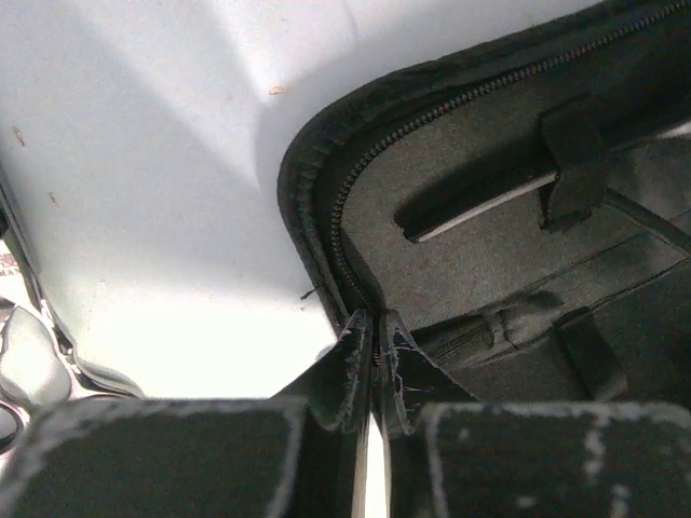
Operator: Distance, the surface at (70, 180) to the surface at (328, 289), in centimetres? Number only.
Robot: 7.1
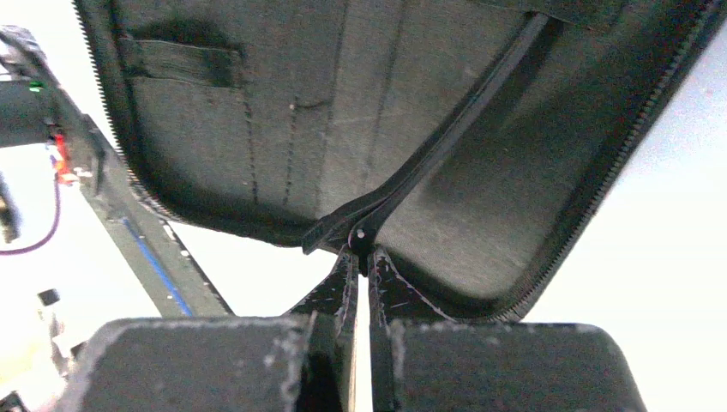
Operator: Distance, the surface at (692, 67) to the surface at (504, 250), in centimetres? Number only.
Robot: 7.7
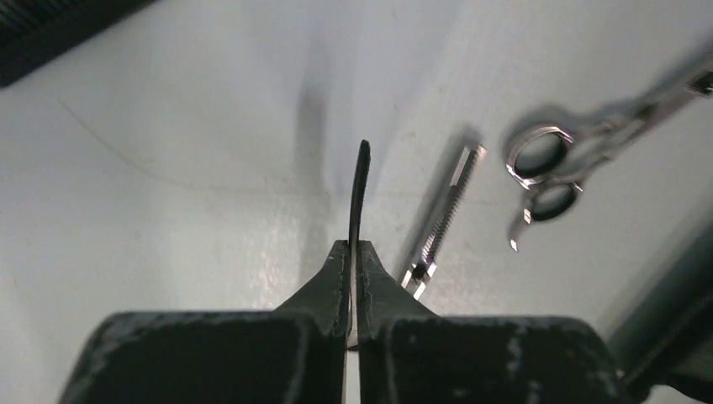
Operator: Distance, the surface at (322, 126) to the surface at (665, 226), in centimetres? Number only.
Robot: 20.0
